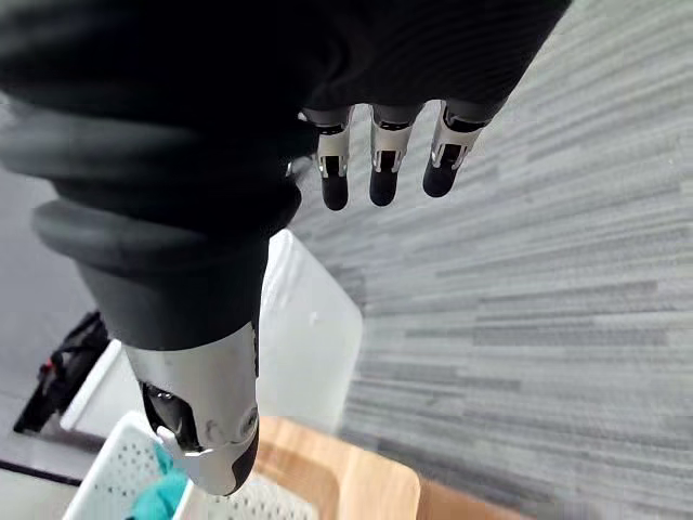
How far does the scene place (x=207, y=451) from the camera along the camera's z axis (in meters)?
0.110

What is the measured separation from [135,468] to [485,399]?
27.27 inches

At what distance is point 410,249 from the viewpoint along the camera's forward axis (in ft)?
4.184

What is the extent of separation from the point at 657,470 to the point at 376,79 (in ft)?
2.479

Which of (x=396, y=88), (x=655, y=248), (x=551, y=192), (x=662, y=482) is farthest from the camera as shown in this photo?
(x=551, y=192)

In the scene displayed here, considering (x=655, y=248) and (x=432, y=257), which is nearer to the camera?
(x=655, y=248)

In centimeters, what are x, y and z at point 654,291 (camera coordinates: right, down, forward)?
(63.0, 3.4, 64.5)

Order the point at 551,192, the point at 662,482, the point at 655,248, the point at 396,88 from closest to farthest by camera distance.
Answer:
the point at 396,88, the point at 662,482, the point at 655,248, the point at 551,192

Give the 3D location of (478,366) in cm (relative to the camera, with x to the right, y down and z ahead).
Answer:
(34.9, 23.0, 81.6)

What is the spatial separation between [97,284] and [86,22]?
39 millimetres

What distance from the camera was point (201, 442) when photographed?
85 mm

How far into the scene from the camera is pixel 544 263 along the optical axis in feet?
2.782

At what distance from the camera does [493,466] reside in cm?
67.8

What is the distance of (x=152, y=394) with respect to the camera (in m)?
0.076

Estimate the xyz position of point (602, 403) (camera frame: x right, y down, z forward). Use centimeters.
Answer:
(49.3, 24.0, 60.7)

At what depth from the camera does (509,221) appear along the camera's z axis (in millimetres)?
1009

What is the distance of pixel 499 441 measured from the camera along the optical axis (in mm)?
692

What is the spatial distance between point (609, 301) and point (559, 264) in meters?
0.151

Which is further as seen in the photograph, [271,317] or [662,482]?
[271,317]

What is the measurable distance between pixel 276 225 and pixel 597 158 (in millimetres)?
1154

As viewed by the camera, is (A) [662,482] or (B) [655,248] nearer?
(A) [662,482]

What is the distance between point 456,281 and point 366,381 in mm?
427

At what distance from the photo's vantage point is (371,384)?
102.1 centimetres
